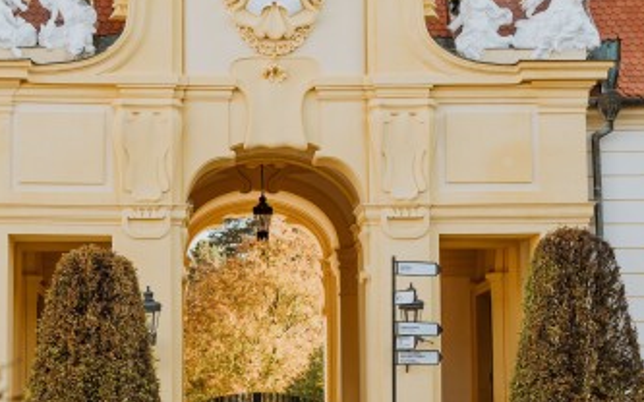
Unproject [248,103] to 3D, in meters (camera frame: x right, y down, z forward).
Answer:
(-0.96, -1.27, 24.42)

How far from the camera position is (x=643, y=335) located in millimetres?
25418

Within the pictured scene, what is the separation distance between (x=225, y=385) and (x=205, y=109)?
21935 mm

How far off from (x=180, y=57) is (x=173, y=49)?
16 cm

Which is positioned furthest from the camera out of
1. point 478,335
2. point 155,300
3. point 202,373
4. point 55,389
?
point 202,373

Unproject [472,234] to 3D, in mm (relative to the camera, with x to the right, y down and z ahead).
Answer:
(1977, 443, 24685)

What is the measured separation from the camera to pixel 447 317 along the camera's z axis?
30217 millimetres

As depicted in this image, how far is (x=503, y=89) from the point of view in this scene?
24620 mm

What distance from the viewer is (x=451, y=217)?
24488 millimetres

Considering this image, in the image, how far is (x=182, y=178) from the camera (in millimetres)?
24289

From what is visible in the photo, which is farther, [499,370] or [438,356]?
[499,370]

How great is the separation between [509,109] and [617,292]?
6063 millimetres

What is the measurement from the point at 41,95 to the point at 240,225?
39.9 meters

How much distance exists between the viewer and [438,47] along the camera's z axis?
2452 centimetres

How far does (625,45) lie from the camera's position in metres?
26.3

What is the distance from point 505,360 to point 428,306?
261 centimetres

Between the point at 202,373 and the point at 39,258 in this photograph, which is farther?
the point at 202,373

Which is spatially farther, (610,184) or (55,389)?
(610,184)

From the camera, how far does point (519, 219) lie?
24.5m

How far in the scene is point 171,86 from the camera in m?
24.1

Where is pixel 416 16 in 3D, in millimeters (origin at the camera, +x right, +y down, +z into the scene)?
(1241, -2418, 24584)

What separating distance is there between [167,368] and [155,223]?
1.86 meters

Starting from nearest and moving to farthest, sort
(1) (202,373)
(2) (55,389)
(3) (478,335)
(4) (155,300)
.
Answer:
(2) (55,389), (4) (155,300), (3) (478,335), (1) (202,373)
